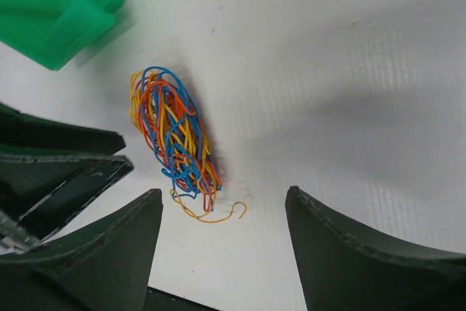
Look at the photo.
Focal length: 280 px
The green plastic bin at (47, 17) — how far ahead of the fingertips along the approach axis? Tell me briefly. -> 22.4 cm.
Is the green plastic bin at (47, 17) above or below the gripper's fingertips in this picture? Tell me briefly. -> In the picture, the green plastic bin at (47, 17) is above the gripper's fingertips.
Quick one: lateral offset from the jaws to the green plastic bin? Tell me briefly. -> Probably 19.0 cm to the left.
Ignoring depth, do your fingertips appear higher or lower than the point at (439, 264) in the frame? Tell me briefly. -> The fingertips are higher in the frame.
